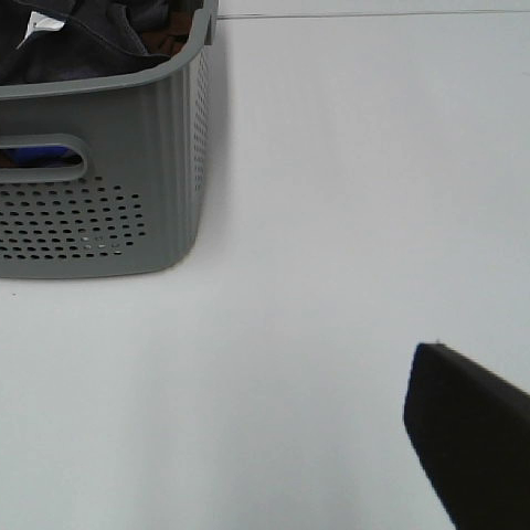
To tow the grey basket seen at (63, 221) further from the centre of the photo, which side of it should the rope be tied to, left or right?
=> left
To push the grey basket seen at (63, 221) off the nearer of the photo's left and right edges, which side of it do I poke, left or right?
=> right
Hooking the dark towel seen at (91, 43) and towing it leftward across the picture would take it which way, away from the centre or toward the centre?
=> away from the centre
